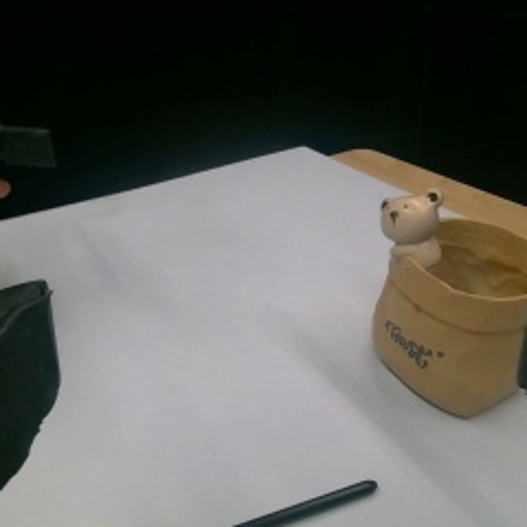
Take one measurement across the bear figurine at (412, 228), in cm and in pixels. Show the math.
True size ≈ 2.5 cm
Endpoints: (383, 228), (435, 228)
Size in pixels = 435 − 383 = 52 px
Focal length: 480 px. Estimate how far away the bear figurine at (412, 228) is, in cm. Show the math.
Depth = focal length × true size ÷ size in pixels = 480 × 2.5 ÷ 52 = 23.1 cm
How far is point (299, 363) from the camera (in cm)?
28.6
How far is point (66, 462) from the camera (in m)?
0.235
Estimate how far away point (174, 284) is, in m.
0.365
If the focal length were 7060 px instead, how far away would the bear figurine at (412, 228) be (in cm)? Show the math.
Depth = focal length × true size ÷ size in pixels = 7060 × 2.5 ÷ 52 = 339.4 cm
